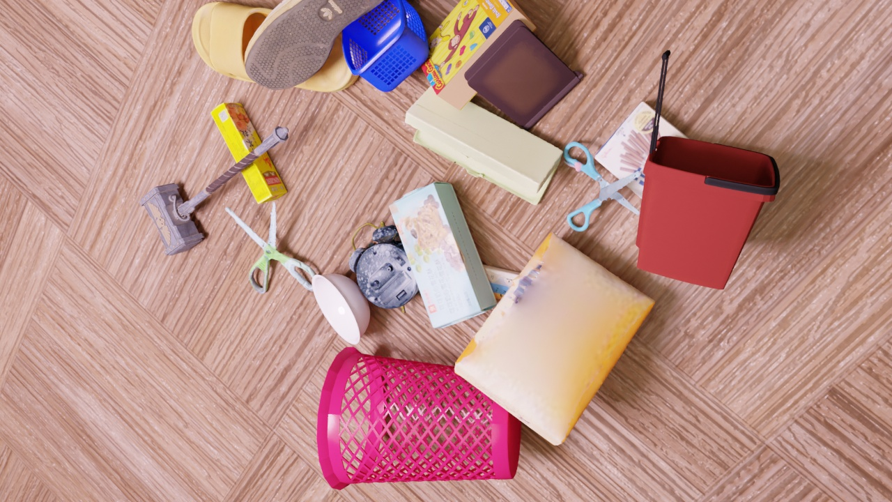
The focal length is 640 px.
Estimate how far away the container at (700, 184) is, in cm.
62.5
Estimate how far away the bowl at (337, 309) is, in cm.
88.7
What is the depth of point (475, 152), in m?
0.741
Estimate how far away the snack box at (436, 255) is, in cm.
81.2
